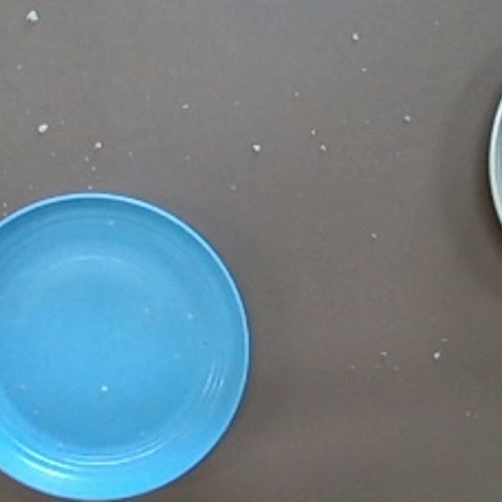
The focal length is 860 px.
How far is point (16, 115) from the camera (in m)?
0.55
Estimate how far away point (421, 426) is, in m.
0.57
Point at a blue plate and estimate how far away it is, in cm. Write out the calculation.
Location: (93, 322)
Edge pixels: (92, 194), (92, 498)
Span in the image = 498 - 194 = 304 px
Real span ≈ 19.6 cm
Distance from the camera = focal length * real span / span in the image = 860 * 19.6 / 304 = 55.4 cm
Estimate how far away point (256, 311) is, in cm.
56.3
